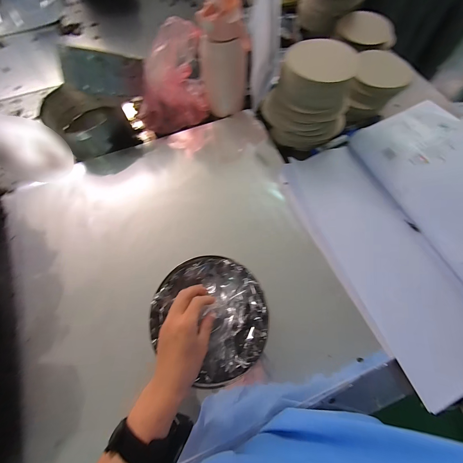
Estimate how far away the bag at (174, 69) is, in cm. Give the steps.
Endpoints: (167, 18), (181, 130)
Physical size ≈ 26.4 cm
Size in pixels = √((181 - 167)² + (130 - 18)²) = 113 px
Focal length ≈ 230 px
Distance from the camera = focal length × physical size / size in pixels = 230 × 26.4 / 113 = 53.7 cm
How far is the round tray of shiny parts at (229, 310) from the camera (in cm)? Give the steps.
Endpoints: (208, 255), (208, 389)
Physical size ≈ 21.4 cm
Size in pixels = 389 - 255 = 134 px
Distance from the camera = focal length × physical size / size in pixels = 230 × 21.4 / 134 = 36.7 cm
